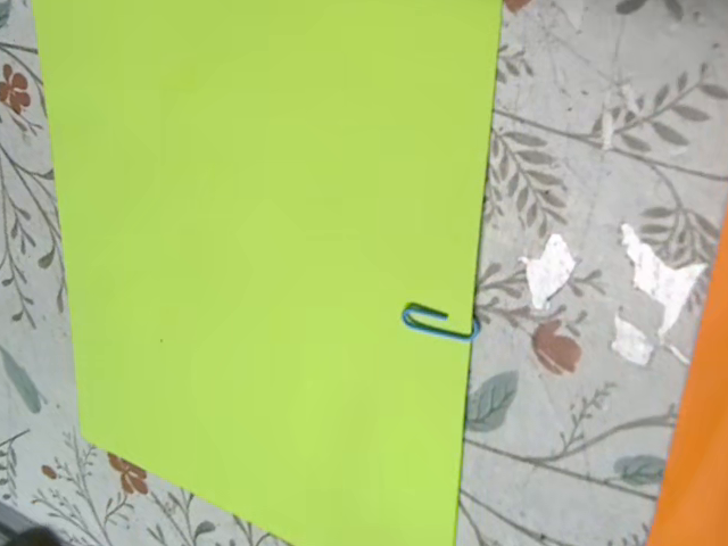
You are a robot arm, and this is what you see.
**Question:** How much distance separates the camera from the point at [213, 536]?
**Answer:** 28.8 cm

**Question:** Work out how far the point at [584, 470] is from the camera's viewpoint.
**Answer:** 19.2 cm

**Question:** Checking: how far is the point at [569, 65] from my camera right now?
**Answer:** 15.4 cm

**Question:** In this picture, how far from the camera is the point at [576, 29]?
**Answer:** 15.0 cm

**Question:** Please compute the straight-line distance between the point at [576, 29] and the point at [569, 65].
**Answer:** 0.7 cm

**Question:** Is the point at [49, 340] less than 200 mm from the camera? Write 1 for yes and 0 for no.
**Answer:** 0

